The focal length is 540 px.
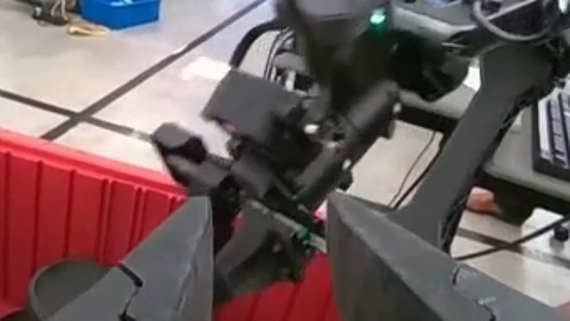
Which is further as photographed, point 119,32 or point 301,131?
point 119,32

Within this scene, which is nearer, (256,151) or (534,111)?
(256,151)

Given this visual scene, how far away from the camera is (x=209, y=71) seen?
3.59 metres

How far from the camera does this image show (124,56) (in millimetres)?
3544

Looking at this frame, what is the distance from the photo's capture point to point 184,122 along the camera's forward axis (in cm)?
291.2

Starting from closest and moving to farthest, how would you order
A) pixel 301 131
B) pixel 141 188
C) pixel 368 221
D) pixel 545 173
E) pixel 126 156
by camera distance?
pixel 368 221 → pixel 301 131 → pixel 141 188 → pixel 545 173 → pixel 126 156

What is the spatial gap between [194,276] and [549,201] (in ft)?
3.30

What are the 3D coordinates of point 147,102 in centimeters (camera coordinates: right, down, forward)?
(-79.1, -33.0, 303.1)

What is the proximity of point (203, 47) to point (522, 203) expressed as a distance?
3241 mm

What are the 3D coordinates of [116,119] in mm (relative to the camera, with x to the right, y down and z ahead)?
(-900, -216, 2789)

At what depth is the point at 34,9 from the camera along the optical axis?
398.1 cm

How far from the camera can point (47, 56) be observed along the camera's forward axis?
10.857 feet

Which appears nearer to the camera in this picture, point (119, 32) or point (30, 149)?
point (30, 149)

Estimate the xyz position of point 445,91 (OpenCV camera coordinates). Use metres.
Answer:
(0.111, -0.049, 0.393)

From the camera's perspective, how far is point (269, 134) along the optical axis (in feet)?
0.98

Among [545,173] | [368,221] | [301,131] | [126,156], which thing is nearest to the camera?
[368,221]

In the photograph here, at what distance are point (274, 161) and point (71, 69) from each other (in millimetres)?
3228

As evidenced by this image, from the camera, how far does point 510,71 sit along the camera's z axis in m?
0.53

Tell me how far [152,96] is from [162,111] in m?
0.19

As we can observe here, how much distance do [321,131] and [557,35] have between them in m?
0.28

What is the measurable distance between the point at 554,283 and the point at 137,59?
2.65 metres

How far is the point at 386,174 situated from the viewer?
2.69 meters

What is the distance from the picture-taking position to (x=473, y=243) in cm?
252.7
